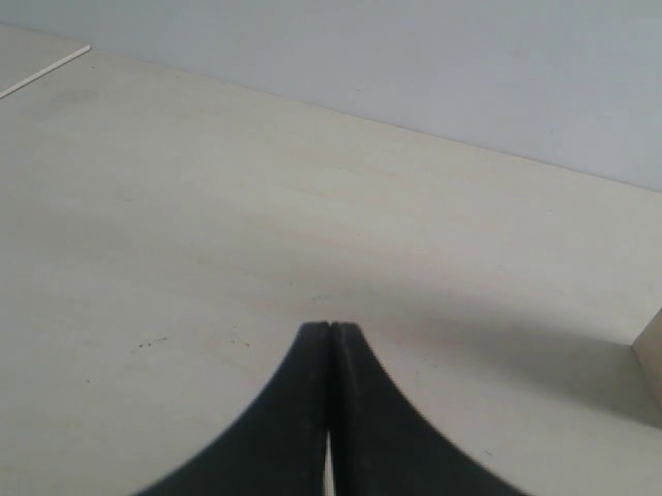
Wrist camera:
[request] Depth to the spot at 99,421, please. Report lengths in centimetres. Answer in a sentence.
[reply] From the lens, the spot at 99,421 is about 27.7 cm away.
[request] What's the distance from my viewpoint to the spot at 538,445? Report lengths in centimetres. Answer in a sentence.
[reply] The camera is separated from the spot at 538,445 by 31.9 cm.
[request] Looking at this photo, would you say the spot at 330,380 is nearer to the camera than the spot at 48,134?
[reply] Yes
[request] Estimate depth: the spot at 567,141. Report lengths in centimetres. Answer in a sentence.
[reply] In this image, the depth of the spot at 567,141 is roughly 65.7 cm.
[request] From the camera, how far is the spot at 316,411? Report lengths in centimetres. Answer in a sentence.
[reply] The depth of the spot at 316,411 is 7.9 cm.
